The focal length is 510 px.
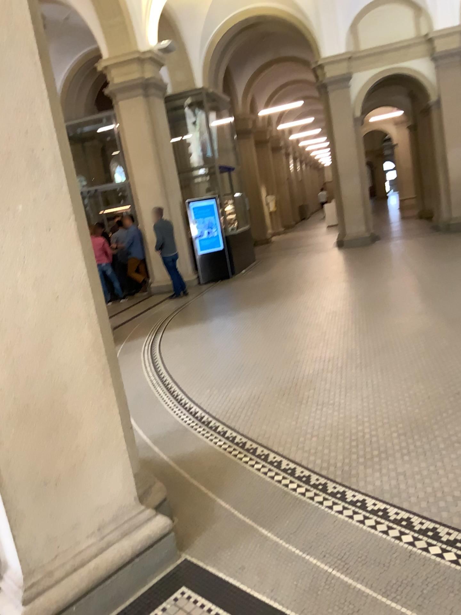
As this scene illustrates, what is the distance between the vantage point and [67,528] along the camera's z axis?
200 cm

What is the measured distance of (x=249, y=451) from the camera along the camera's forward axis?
3129mm

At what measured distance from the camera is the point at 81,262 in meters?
2.05

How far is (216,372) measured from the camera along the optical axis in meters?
4.75

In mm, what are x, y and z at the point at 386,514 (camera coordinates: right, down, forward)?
(699, 939, 2309)

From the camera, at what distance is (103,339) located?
215 centimetres

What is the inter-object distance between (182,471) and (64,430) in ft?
4.00

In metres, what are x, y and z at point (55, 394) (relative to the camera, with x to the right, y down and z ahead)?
(-0.67, 0.34, 1.96)

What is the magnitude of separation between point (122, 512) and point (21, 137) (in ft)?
5.12

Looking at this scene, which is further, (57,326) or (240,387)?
(240,387)

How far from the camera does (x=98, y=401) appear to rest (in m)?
2.10

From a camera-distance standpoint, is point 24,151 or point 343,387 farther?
point 343,387

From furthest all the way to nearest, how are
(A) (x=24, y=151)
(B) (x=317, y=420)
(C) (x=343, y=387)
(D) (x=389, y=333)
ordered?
(D) (x=389, y=333)
(C) (x=343, y=387)
(B) (x=317, y=420)
(A) (x=24, y=151)

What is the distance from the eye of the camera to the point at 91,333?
6.86 ft

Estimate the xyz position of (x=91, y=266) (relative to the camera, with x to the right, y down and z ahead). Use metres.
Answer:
(-0.58, -0.16, 2.13)

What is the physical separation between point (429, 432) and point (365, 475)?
0.58 meters

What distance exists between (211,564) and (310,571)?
0.42 meters

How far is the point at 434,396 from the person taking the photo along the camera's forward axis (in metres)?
3.45

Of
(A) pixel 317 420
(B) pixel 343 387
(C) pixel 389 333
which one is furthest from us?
(C) pixel 389 333

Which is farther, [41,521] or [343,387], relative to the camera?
[343,387]

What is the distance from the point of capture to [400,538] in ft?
7.02

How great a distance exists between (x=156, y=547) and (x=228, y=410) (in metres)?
1.65

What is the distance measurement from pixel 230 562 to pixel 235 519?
30 centimetres
